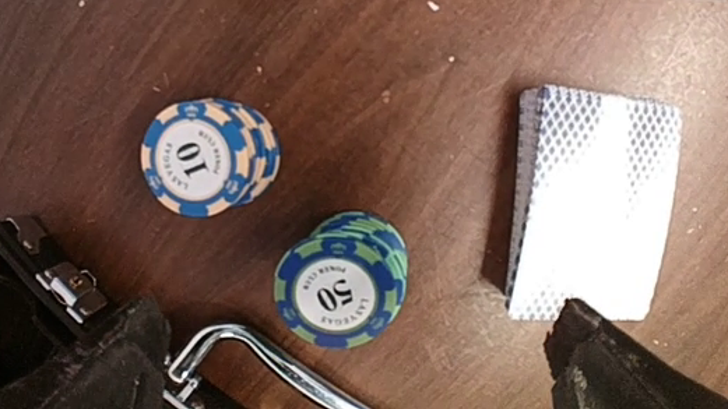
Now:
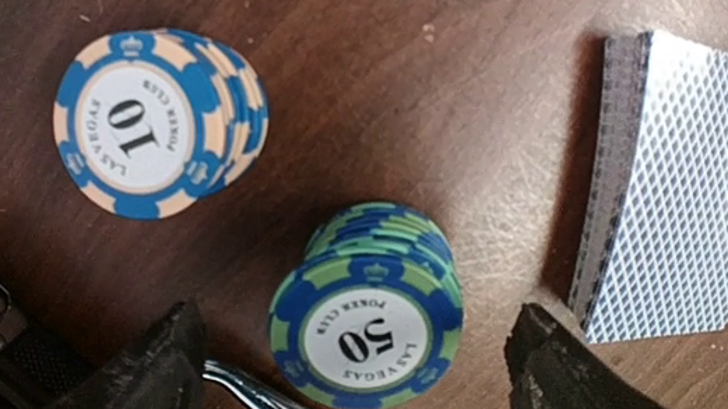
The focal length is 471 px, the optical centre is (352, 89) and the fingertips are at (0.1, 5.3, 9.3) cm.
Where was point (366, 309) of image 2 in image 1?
[334, 273]
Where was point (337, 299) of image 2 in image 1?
[315, 265]
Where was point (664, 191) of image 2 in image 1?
[563, 204]
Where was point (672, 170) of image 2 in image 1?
[569, 188]
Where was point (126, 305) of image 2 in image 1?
[181, 286]
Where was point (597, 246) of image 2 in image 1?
[516, 246]
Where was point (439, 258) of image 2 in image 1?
[386, 245]
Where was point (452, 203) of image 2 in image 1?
[407, 213]
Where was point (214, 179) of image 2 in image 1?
[243, 192]
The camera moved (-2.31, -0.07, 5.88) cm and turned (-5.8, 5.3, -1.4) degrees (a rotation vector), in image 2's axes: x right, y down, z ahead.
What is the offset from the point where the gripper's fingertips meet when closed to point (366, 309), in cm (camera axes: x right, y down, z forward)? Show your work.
In image 1: (334, 273)
Lens distortion: noticeable, but triangulation still works here
Without the rotation = (334, 273) rotated by (5.8, -5.3, 1.4) degrees = (288, 220)
Disparity in y = 220 - 309 = -89 px
Pixels from centre = 220 - 89 = 131 px
Depth = (focal length * move down - pixels from centre * move ahead) / disparity = (471 * (-0.07) - 131 * 5.88) / (-89) = (-32.97 - 770.28) / (-89) = -803.25 / (-89) = 9.0 cm
Right of the camera ~ 0.3 cm
Down from the camera ~ 4.6 cm
From the fingertips = (right, down, depth) - fingertips = (0.3, 4.6, 9.0) - (0.1, 5.3, 9.3) = (0.2, -0.7, -0.3) cm
Between the fingers? yes
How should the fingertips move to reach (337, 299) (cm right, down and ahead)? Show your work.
In image 1: (315, 265)
Lens distortion: noticeable, but triangulation still works here
Without the rotation = (315, 265) rotated by (5.8, -5.3, 1.4) degrees = (269, 213)
Disparity in y = 213 - 299 = -86 px
Pixels from centre = 213 - 89 = 124 px
Depth = (focal length * move down - pixels from centre * move ahead) / disparity = (471 * (-0.07) - 124 * 5.88) / (-86) = (-32.97 - 729.12) / (-86) = -762.09 / (-86) = 8.9 cm
Right of the camera ~ -0.3 cm
Down from the camera ~ 4.2 cm
From the fingertips = (right, down, depth) - fingertips = (-0.3, 4.2, 8.9) - (0.1, 5.3, 9.3) = (-0.4, -1.1, -0.4) cm
Between the fingers? maybe
